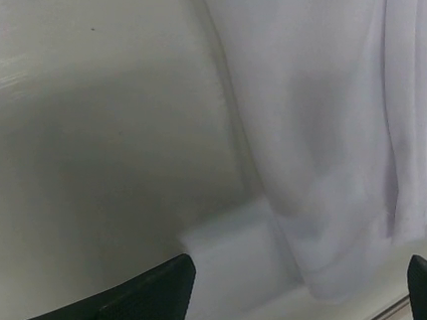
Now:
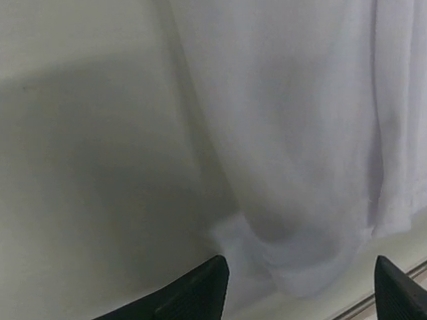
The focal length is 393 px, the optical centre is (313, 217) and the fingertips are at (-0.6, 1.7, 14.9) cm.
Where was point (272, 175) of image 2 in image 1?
[303, 185]
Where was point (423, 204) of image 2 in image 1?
out of view
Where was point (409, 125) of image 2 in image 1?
[418, 143]
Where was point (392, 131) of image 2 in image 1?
[404, 149]
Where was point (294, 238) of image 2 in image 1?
[322, 245]
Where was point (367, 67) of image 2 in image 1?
[379, 92]
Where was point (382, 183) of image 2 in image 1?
[398, 196]
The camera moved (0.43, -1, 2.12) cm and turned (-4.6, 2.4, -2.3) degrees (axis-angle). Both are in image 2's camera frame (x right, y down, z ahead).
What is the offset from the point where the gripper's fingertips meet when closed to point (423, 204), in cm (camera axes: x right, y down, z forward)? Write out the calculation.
In image 1: out of view, so can't triangulate
Depth ≈ 18.2 cm
Right of the camera = (x − centre x) × depth / focal length = (423 − 313) × 18.2 / 393 = 5.1 cm
Down from the camera = (y − centre y) × depth / focal length = (204 − 217) × 18.2 / 393 = -0.6 cm
Offset = (right, down, depth) − fingertips = (5.1, -0.6, 18.2) − (-0.6, 1.7, 14.9) = (5.7, -2.3, 3.3) cm
Between the fingers? no
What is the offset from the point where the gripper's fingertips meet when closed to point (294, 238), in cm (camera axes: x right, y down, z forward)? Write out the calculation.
In image 1: (322, 245)
Lens distortion: small
Without the rotation = (322, 245) rotated by (4.6, -2.4, 2.3) degrees = (305, 213)
Parallax in y = 213 − 238 = -25 px
Pixels from centre = 213 − 217 = -4 px
Depth = (focal length × move down − pixels from centre × move ahead) / parallax = (393 × (-1) − (-4) × 2.12) / (-25) = (-393 − (-8.48)) / (-25) = -384.52 / (-25) = 15.4 cm
Right of the camera = (x − centre x) × depth / focal length = (294 − 313) × 15.4 / 393 = -0.7 cm
Down from the camera = (y − centre y) × depth / focal length = (238 − 217) × 15.4 / 393 = 0.8 cm
Offset = (right, down, depth) − fingertips = (-0.7, 0.8, 15.4) − (-0.6, 1.7, 14.9) = (-0.1, -0.9, 0.5) cm
Between the fingers? maybe
